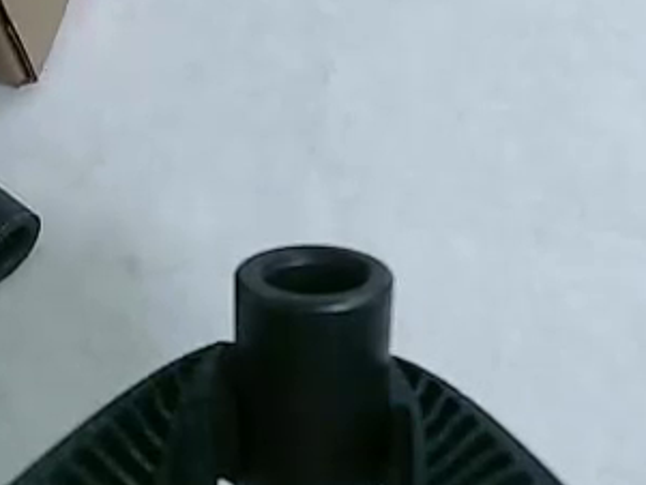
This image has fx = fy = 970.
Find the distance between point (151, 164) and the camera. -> Roughly 21.7 centimetres.
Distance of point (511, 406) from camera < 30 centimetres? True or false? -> true
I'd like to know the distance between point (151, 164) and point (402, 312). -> Looks like 6.5 centimetres.
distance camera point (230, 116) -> 22.1 centimetres from the camera.
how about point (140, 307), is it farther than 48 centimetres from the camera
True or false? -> false
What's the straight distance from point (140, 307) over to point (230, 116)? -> Best guess: 4.9 centimetres.
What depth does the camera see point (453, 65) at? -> About 22.6 centimetres from the camera.
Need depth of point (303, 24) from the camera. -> About 22.9 centimetres.
